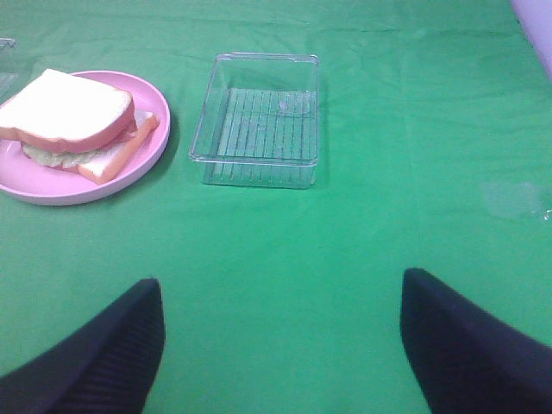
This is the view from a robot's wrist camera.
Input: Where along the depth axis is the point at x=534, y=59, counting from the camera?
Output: about 62.4 cm
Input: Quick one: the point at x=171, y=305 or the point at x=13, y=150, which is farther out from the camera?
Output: the point at x=13, y=150
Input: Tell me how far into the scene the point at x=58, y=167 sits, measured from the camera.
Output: about 46.5 cm
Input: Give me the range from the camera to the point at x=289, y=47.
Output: about 64.5 cm
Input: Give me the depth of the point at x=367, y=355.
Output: about 35.1 cm
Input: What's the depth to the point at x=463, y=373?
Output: about 8.7 cm
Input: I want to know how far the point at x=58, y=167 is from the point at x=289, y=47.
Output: about 36.3 cm
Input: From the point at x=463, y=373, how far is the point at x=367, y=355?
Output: about 28.3 cm
